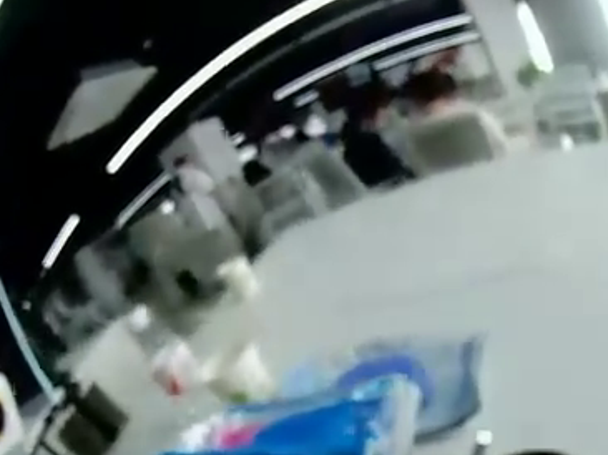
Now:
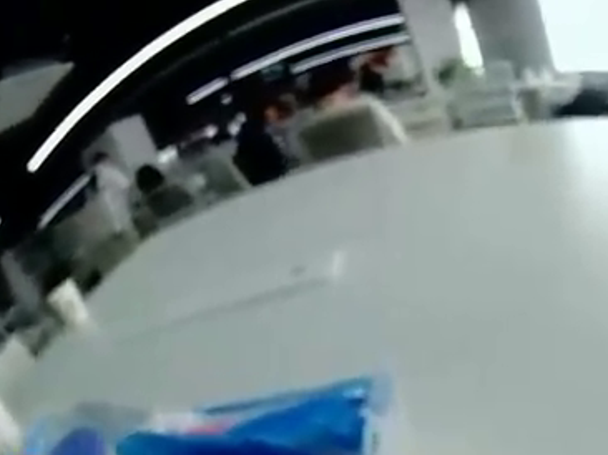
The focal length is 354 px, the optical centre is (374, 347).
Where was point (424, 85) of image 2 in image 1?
[500, 86]
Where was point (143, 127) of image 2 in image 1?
[221, 129]
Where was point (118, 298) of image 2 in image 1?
[305, 274]
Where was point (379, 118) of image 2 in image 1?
[485, 125]
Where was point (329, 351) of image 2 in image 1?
[590, 300]
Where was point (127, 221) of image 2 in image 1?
[220, 220]
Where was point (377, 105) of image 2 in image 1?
[482, 112]
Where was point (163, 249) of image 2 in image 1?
[330, 236]
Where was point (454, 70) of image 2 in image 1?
[534, 72]
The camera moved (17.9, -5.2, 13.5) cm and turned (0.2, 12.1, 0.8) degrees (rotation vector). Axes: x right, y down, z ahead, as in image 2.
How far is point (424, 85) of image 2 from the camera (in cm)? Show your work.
Same point in image 1: (500, 86)
Lens distortion: too large to triangulate
Depth ~ 391.8 cm
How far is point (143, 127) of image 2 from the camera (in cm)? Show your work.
Same point in image 1: (221, 129)
Lens distortion: too large to triangulate
Depth ~ 325.2 cm
